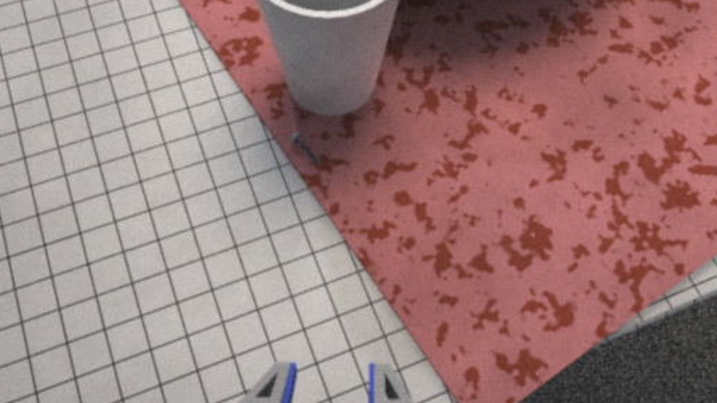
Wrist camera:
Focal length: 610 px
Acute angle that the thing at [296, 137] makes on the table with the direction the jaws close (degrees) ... 48 degrees
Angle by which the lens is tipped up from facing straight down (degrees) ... 24 degrees
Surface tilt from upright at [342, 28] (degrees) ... 7 degrees
